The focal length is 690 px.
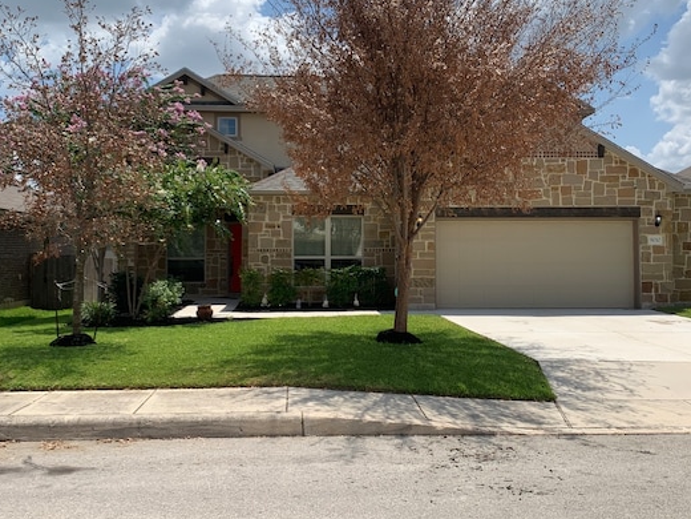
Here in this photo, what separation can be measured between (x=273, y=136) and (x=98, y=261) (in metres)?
10.1

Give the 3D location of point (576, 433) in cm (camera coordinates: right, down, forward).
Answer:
(226, 169, 679)

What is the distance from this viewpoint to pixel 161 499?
4934 millimetres

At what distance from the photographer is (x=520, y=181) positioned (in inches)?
425

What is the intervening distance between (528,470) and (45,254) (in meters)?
8.13

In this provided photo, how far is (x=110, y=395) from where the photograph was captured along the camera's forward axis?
7617mm

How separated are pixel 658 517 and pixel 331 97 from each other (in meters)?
7.18

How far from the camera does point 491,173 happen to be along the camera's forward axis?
32.5 feet

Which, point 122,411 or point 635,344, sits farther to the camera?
point 635,344

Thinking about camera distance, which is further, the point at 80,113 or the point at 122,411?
the point at 80,113

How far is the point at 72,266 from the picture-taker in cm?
1848

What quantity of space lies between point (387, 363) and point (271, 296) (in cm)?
778

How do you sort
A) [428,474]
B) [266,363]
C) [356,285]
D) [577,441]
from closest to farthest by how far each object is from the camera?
1. [428,474]
2. [577,441]
3. [266,363]
4. [356,285]

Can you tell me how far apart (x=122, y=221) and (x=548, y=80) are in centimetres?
683

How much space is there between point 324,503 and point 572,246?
1375 centimetres

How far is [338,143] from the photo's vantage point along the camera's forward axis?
9.79m

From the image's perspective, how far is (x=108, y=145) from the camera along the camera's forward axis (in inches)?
378

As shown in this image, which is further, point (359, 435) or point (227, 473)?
point (359, 435)

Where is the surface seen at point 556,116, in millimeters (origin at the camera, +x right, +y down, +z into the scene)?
(2983, -2024, 9691)

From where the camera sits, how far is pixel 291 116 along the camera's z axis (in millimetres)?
10046

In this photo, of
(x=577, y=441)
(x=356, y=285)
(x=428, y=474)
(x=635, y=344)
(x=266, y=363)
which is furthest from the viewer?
(x=356, y=285)

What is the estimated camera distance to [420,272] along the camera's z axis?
16596 millimetres

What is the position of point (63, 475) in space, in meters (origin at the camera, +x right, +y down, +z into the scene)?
(-2.22, 1.69, 5.51)
